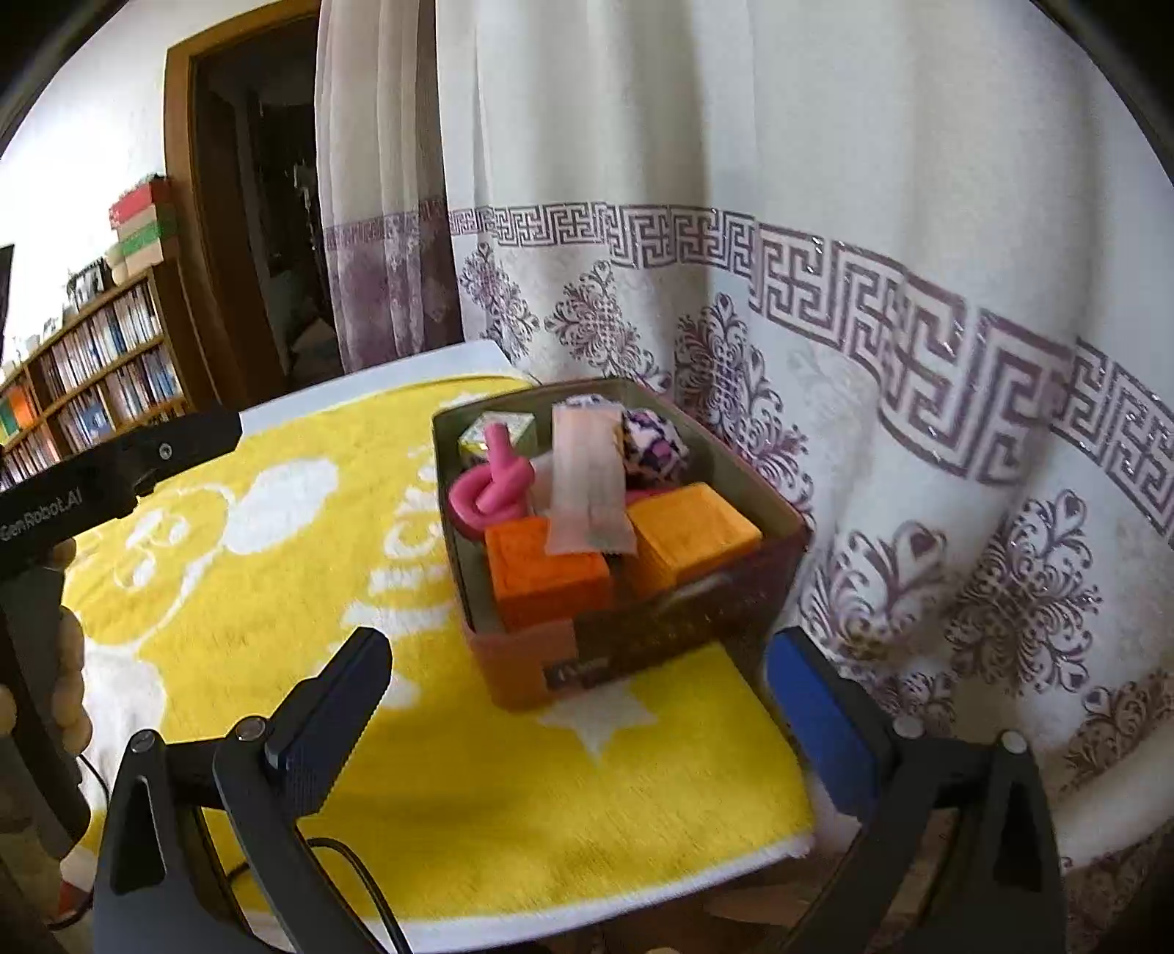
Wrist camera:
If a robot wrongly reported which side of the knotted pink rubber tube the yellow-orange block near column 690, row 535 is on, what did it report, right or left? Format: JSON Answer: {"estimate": "left"}
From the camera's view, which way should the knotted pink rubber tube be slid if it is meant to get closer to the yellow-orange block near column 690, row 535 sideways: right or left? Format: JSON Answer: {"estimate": "right"}
